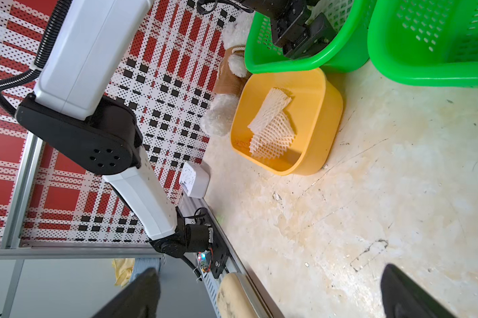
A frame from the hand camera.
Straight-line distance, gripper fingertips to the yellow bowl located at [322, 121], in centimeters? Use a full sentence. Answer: The gap between the jaw tips and the yellow bowl located at [322, 121] is about 25.1 centimeters.
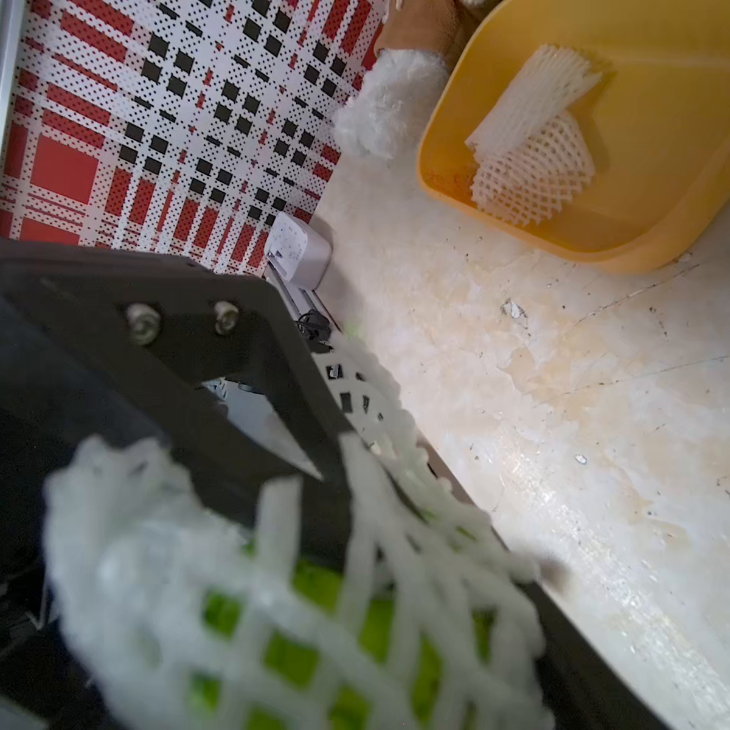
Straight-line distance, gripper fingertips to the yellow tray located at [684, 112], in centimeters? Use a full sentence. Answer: The gap between the jaw tips and the yellow tray located at [684, 112] is about 36.5 centimeters.
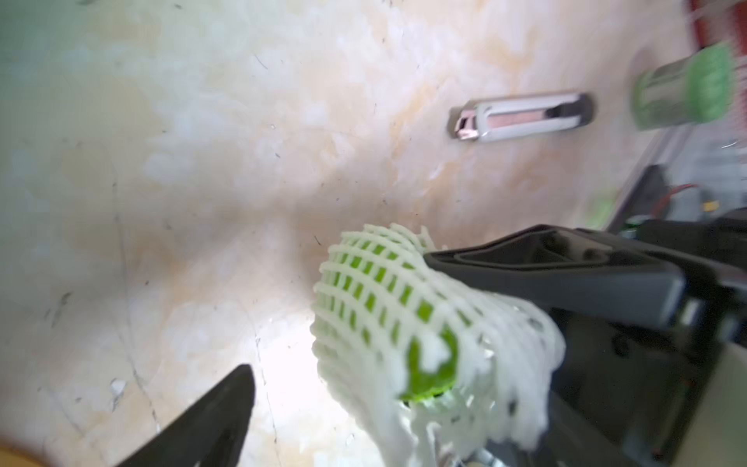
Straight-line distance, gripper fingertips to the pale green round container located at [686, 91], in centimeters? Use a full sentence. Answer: The gap between the jaw tips and the pale green round container located at [686, 91] is about 38.9 centimeters.
